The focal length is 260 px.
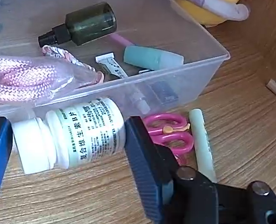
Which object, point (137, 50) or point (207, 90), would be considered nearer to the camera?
point (137, 50)

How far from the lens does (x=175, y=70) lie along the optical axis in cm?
22.4

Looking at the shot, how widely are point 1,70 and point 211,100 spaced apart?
0.859 ft

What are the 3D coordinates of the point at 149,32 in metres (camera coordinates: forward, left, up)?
(0.362, -0.018, 0.112)

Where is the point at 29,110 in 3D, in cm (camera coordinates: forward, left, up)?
(15.2, 6.6, 0.0)

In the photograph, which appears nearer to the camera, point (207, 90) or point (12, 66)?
point (12, 66)

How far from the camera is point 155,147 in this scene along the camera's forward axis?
0.337 ft

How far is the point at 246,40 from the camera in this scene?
470 millimetres

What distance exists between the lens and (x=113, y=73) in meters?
0.280

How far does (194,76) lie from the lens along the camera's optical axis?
0.258m

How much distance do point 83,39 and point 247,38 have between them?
33.7cm

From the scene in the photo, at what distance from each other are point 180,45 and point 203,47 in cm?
3.7

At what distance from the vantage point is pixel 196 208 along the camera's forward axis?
73 millimetres

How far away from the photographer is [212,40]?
27.9cm

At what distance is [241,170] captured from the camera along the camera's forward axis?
0.903 feet

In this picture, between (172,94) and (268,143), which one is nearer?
(172,94)
